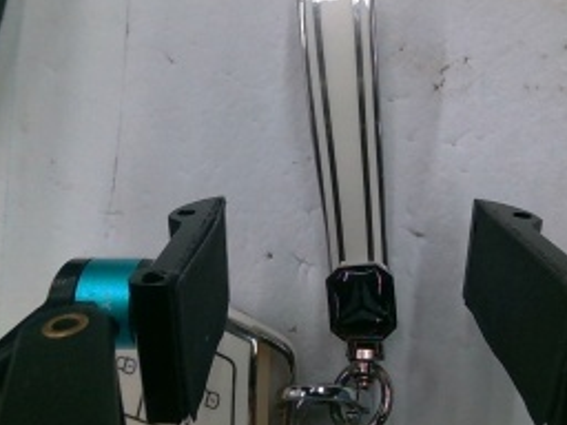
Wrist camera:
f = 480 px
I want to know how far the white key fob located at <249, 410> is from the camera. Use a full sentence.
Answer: The camera sees the white key fob located at <249, 410> at a depth of 0.113 m.
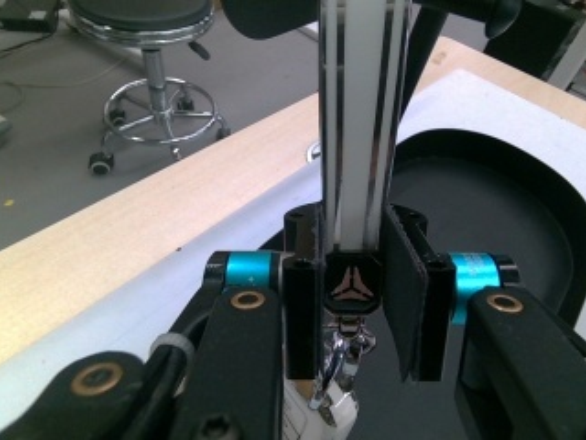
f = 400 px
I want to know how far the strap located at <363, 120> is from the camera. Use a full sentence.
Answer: The camera sees the strap located at <363, 120> at a depth of 0.078 m.
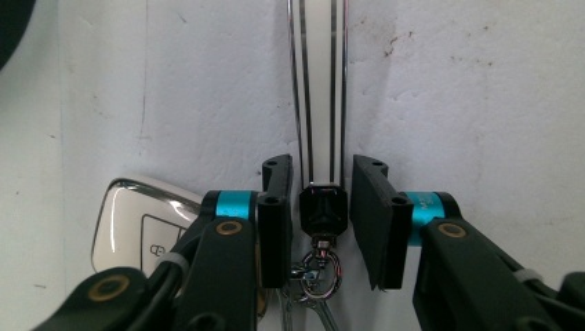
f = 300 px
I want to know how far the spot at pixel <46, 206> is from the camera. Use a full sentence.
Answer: The camera sees the spot at pixel <46, 206> at a depth of 0.125 m.
